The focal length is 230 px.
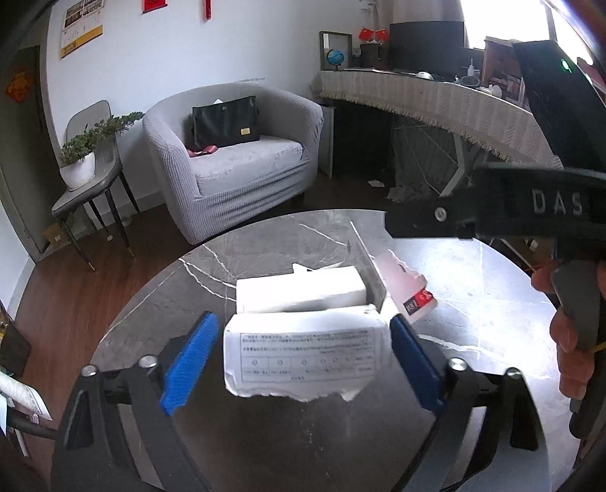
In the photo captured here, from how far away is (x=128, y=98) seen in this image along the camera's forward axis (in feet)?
2.646

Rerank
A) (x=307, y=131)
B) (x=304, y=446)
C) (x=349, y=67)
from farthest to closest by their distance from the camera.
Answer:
(x=349, y=67), (x=307, y=131), (x=304, y=446)

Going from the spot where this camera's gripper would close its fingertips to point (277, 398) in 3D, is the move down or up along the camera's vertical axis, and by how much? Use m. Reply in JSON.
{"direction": "down", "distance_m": 0.056}

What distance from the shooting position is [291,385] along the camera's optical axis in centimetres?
8.6

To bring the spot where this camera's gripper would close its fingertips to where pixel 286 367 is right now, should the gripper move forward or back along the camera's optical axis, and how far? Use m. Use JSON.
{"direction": "back", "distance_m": 0.042}

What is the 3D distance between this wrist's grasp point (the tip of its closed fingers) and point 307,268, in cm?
6.5

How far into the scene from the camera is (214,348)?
147 mm

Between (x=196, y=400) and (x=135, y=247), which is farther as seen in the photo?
(x=135, y=247)

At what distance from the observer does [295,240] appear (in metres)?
0.228

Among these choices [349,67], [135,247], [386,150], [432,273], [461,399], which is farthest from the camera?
[386,150]

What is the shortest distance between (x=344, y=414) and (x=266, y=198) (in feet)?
2.977

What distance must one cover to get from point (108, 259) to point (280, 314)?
4.422 ft

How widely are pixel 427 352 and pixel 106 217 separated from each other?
69.11 inches

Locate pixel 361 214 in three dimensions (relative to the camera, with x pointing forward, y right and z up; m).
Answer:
(0.260, 0.070, 0.042)

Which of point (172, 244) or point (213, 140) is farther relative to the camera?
point (172, 244)

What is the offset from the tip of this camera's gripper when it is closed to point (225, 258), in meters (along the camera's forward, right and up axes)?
(0.082, -0.071, 0.028)

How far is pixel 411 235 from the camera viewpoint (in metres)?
0.097

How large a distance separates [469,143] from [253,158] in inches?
35.88

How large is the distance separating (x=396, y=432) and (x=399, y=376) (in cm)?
3.9

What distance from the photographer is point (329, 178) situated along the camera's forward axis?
1432 millimetres

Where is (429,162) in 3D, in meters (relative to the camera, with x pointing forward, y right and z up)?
(1.155, 0.757, 0.522)

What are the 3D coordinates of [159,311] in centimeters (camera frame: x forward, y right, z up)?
(16.7, -12.0, -5.2)

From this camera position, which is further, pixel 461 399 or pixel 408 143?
pixel 408 143

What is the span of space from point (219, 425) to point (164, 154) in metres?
0.701

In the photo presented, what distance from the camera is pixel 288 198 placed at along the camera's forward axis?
1.044 m

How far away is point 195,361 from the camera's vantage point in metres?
0.084

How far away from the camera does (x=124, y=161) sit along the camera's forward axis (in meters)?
1.018
